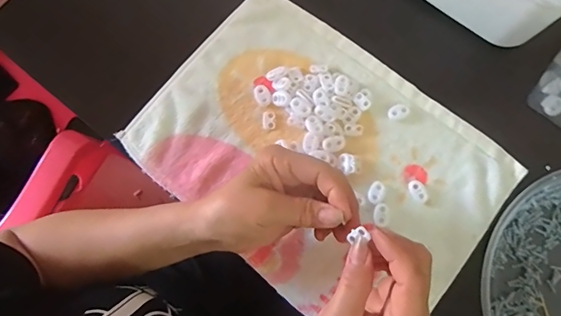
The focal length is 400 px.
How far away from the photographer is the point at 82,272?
0.351 metres

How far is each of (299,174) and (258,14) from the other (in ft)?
0.688

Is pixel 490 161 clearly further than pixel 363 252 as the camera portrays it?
Yes

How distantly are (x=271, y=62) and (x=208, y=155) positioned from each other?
0.117 meters

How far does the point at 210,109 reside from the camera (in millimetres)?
407

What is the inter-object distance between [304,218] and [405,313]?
0.093 meters

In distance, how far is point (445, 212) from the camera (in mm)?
374

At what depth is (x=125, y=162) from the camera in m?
0.872

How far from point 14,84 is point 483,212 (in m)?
1.009

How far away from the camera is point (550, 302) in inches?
14.28

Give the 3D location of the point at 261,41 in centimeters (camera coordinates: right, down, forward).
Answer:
(-2.0, -12.4, 42.3)

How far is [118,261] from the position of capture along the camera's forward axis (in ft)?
1.155

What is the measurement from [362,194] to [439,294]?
114mm

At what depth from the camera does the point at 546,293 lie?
0.364m

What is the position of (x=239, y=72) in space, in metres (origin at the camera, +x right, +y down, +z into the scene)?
(-0.043, -0.088, 0.415)

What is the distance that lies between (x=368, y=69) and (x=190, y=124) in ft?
0.627

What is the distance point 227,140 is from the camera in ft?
1.312

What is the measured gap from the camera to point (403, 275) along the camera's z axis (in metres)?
0.254

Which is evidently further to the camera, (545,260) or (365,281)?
(545,260)

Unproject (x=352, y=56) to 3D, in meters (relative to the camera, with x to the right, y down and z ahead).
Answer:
(0.075, -0.107, 0.415)

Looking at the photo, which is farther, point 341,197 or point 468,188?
point 468,188
